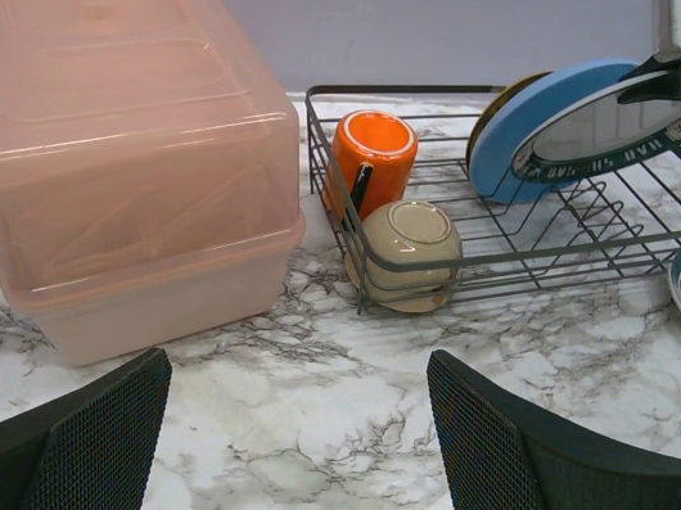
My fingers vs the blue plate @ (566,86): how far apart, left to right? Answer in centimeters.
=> 23.3 right
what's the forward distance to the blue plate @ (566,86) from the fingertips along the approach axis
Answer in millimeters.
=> 360
